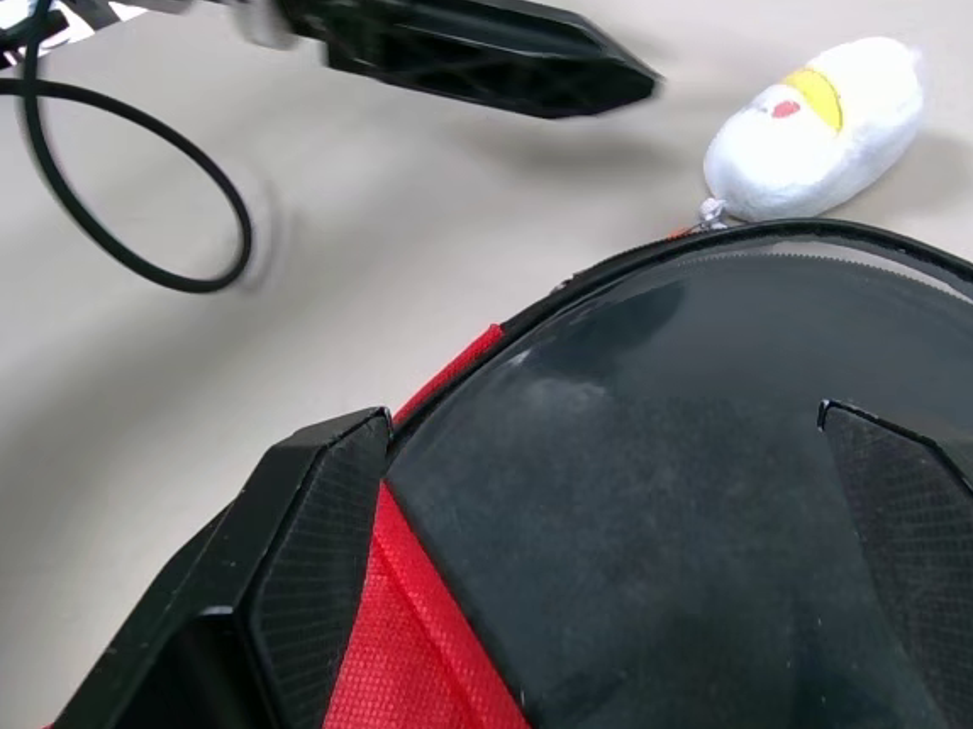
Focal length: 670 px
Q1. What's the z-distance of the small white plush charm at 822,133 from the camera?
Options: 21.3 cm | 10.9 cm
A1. 21.3 cm

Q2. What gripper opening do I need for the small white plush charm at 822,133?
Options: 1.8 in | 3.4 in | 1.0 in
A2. 1.8 in

